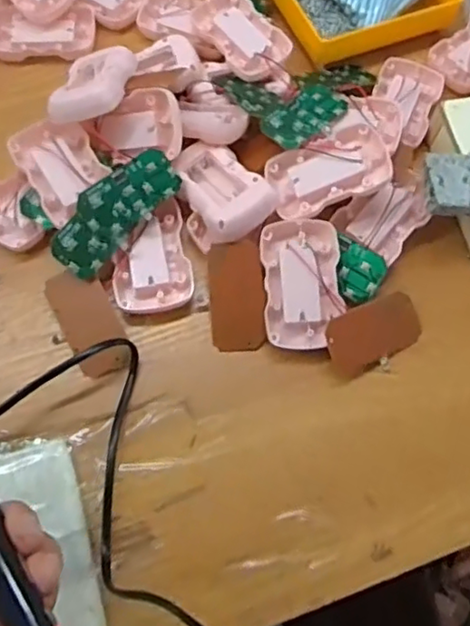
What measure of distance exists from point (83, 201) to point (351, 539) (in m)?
0.27

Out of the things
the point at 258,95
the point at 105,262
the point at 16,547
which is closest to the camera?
the point at 16,547

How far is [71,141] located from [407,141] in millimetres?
270

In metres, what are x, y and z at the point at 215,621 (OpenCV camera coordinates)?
(-0.011, 0.169, 0.384)

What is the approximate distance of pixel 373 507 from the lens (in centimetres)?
41.3

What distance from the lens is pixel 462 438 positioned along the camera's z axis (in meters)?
0.43

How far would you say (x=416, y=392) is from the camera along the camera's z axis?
43.7 cm

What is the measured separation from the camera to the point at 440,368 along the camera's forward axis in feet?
1.46

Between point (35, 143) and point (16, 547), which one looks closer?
point (16, 547)

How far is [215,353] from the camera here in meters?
0.44

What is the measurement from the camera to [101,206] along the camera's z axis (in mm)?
427

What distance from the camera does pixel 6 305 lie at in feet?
1.46

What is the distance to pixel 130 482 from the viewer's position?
0.41 m

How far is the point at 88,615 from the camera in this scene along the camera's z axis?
38.1 cm

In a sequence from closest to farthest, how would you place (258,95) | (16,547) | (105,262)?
(16,547)
(105,262)
(258,95)

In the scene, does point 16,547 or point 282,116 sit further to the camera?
point 282,116

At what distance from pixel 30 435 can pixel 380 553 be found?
227 millimetres

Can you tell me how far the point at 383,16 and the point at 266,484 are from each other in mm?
388

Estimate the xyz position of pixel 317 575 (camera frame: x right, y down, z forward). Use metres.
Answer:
(0.048, 0.149, 0.395)

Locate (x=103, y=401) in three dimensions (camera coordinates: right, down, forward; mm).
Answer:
(-86, 55, 426)

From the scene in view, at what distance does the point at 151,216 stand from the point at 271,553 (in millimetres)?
230

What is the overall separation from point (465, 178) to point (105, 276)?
26.1 centimetres

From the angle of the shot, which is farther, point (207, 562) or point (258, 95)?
point (258, 95)
